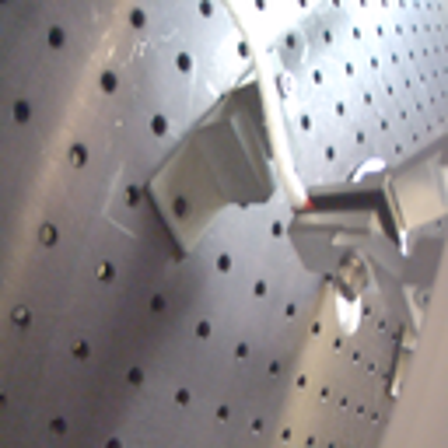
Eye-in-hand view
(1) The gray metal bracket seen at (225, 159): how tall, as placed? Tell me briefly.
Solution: I'd say 1.2 in.
